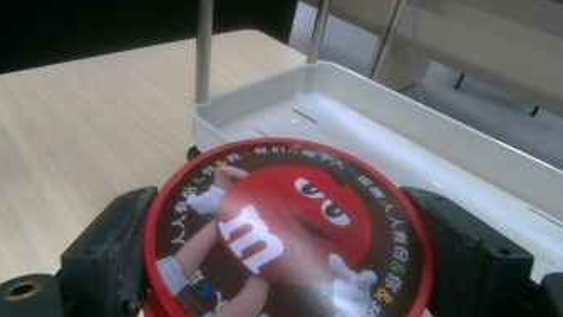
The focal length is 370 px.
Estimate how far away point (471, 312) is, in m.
0.072
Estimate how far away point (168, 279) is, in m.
0.075
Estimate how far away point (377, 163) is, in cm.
35.4
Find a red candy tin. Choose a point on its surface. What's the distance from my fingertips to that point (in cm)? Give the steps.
Where the fingertips would meet: pixel (272, 205), depth ≈ 11.2 cm
Red candy tin: pixel (290, 255), depth ≈ 7.9 cm
Ahead = object depth - fingertip depth = 7.9 - 11.2 = -3.3 cm
Right of the fingertips ≈ 0.1 cm
Down from the fingertips ≈ 0.9 cm
Straight-line distance = √(ahead² + right² + down²) = √((-3.3)² + 0.1² + 0.9²) = 3.4 cm
